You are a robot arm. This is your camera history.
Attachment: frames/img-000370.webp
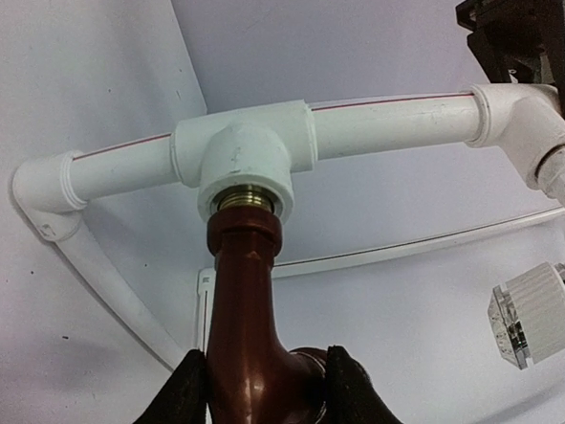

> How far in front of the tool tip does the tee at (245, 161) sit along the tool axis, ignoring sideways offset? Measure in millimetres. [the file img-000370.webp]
approximately 53 millimeters
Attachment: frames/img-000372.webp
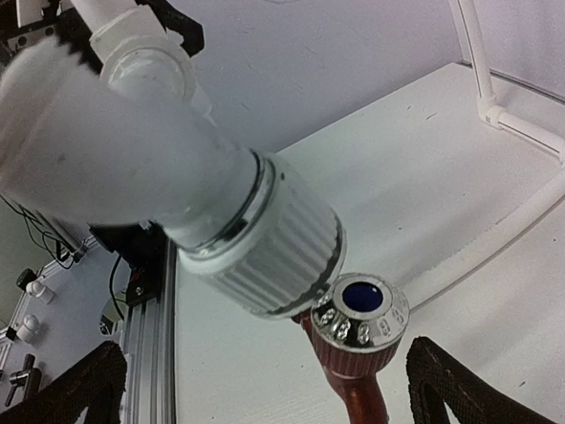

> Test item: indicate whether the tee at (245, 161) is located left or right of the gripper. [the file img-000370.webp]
left
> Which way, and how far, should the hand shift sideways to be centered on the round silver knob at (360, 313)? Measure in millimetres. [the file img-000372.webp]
32 millimeters right
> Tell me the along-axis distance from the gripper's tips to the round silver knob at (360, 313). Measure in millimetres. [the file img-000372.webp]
approximately 20 millimeters
